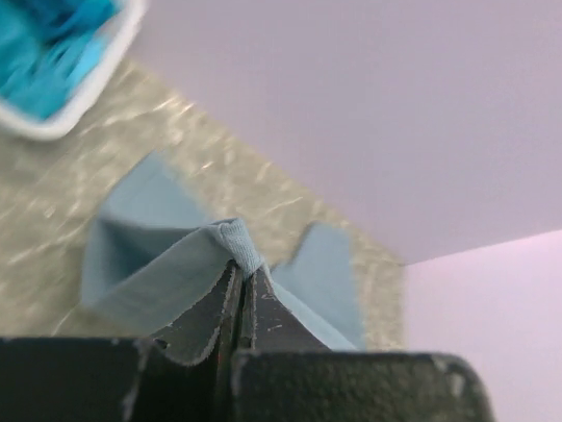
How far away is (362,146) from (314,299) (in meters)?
0.282

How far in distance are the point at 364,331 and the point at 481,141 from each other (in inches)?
16.51

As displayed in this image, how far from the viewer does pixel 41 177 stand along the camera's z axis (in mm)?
440

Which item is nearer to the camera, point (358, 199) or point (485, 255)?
point (358, 199)

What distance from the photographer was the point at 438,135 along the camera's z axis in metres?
0.670

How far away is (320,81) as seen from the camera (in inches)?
23.76

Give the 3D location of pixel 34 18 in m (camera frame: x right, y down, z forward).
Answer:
(-0.239, -0.187, 0.387)

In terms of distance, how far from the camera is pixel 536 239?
86.9 cm

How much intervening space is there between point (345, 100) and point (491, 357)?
1.953 feet

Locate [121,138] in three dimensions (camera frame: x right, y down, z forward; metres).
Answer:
(-0.212, -0.097, 0.534)

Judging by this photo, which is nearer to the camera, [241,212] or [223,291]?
[223,291]

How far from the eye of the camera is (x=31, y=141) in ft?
1.457

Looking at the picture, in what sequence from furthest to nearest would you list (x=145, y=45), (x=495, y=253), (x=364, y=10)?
(x=495, y=253) > (x=145, y=45) > (x=364, y=10)

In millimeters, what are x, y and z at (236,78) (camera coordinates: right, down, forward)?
(-66, -197, 611)

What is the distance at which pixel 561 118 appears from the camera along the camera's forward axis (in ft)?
2.019

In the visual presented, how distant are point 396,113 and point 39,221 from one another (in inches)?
20.21

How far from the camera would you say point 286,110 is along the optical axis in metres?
0.656

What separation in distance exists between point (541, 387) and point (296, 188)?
576mm

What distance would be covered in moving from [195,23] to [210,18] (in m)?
0.024

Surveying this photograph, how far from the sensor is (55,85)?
14.96 inches

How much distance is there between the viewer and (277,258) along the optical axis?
695 mm

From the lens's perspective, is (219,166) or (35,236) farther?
(219,166)

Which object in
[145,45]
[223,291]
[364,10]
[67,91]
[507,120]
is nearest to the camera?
[223,291]
